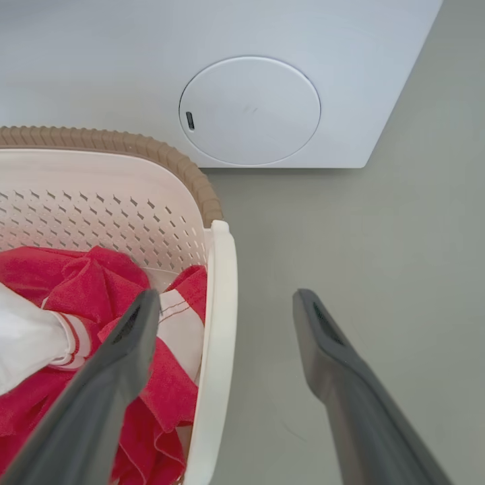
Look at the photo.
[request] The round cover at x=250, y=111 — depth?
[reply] ~217 mm
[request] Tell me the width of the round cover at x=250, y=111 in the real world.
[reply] ~92 mm
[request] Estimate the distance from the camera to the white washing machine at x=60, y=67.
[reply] ~189 mm
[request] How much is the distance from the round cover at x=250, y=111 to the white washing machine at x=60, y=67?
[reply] ~118 mm
